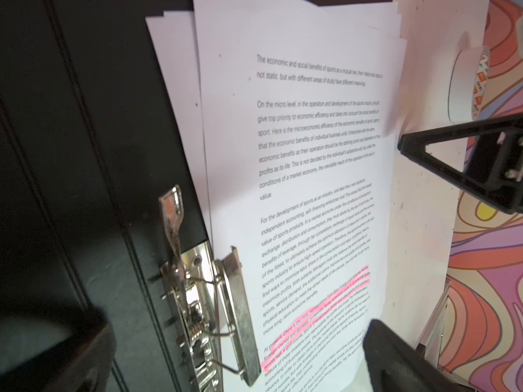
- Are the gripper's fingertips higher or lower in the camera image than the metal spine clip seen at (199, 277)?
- lower
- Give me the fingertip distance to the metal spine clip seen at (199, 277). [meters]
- 0.034 metres
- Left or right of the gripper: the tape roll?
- right
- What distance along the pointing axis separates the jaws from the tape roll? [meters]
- 0.293 metres
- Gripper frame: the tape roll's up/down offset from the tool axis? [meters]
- up 0.071 metres
